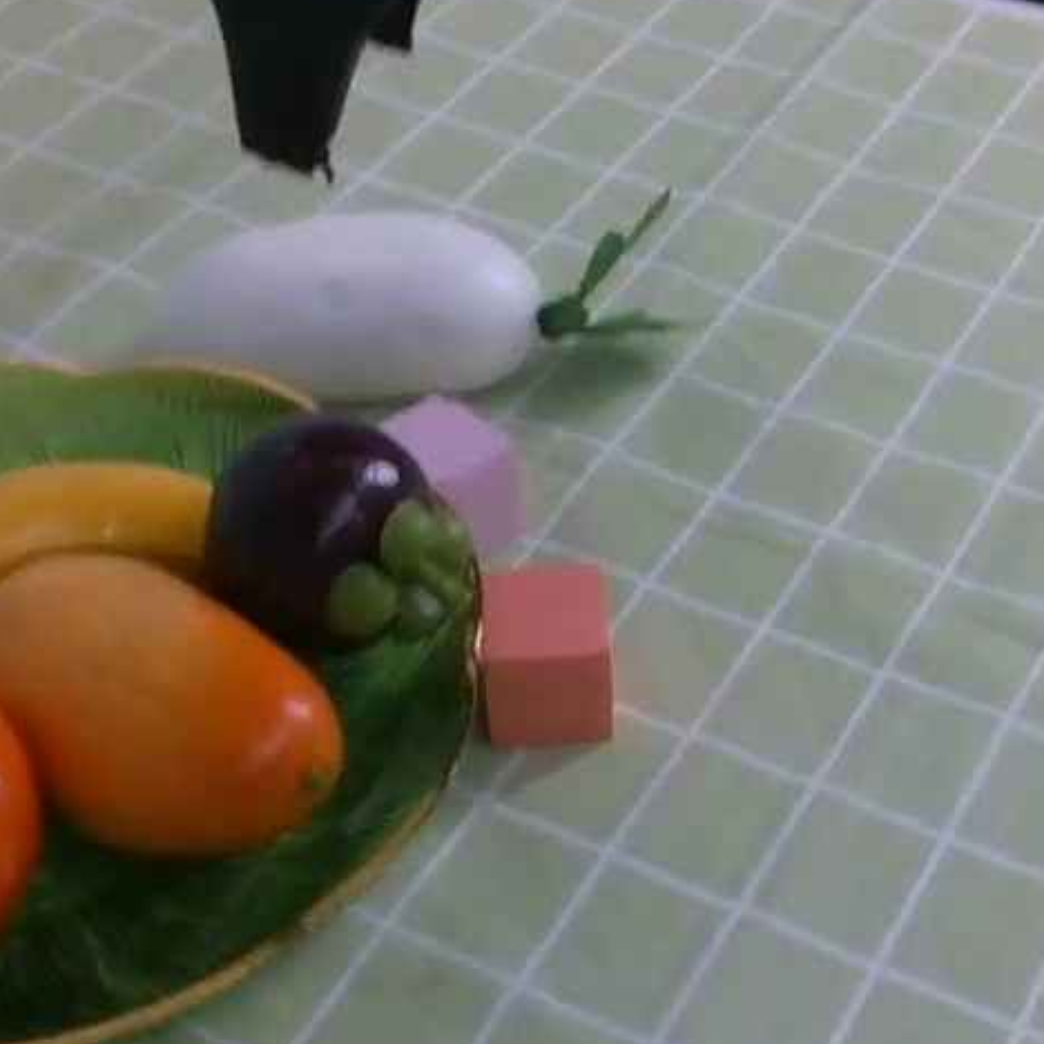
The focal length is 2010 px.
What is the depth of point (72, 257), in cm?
71.0
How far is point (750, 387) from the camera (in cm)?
67.2
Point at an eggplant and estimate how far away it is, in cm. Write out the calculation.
Position in the image: (337, 545)
Edge pixels: (238, 450), (423, 635)
Apparent size = √((423 - 238)² + (635 - 450)²) = 262 px
Physical size ≈ 6.9 cm
Depth = focal length × physical size / apparent size = 2010 × 6.9 / 262 = 52.9 cm
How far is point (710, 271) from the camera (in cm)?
71.9
